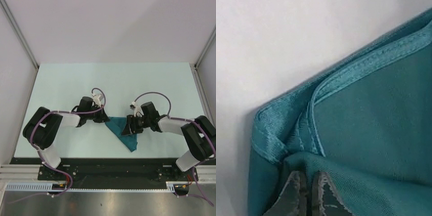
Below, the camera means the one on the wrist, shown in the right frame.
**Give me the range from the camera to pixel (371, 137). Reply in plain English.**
Seen from the camera, pixel (371, 137) lies at a depth of 7.1 in.

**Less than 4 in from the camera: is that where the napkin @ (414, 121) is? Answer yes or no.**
no

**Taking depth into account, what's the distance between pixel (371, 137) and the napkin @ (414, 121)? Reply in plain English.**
Pixel (371, 137) and the napkin @ (414, 121) sit about 1.2 in from each other.

